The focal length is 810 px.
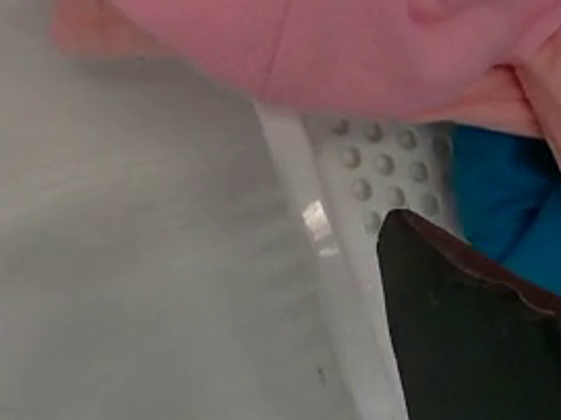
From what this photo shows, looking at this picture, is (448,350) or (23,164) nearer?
(448,350)

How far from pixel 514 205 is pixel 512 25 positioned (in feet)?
0.261

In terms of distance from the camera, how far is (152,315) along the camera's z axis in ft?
0.905

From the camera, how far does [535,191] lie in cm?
25.4

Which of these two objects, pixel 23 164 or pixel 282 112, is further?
pixel 23 164

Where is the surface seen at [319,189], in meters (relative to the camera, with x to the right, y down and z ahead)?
(0.009, -0.005, 0.200)

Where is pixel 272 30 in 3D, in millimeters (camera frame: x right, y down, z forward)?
(-2, -39, 172)

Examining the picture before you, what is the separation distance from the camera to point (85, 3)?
0.222 m

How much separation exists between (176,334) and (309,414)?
0.052m

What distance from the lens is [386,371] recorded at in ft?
0.666

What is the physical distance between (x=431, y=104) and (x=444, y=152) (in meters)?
0.099

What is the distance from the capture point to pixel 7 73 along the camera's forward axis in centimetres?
27.2

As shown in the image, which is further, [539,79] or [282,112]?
[539,79]

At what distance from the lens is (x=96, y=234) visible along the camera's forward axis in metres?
0.274

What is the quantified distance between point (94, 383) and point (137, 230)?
53mm

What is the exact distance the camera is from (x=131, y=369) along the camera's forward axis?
0.899ft

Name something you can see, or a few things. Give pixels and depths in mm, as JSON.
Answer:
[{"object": "white basket", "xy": [367, 170], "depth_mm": 277}]

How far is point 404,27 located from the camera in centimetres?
17.4
